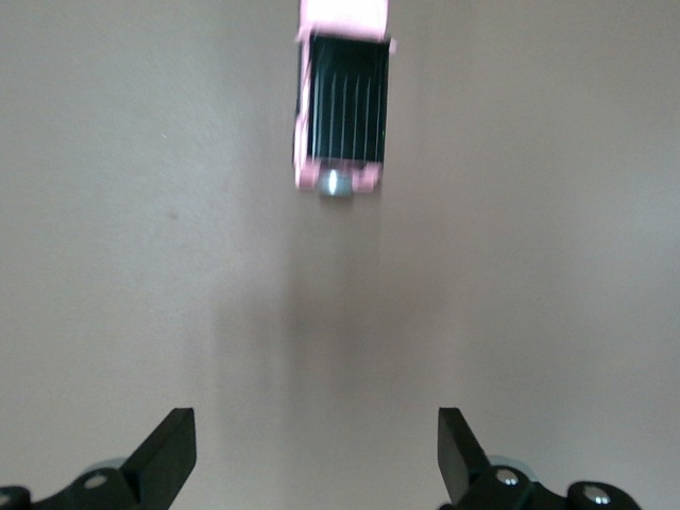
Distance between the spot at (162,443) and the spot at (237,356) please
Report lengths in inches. 5.5
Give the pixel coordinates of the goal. Not in frame
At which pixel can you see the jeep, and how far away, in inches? (342,100), 8.9 inches
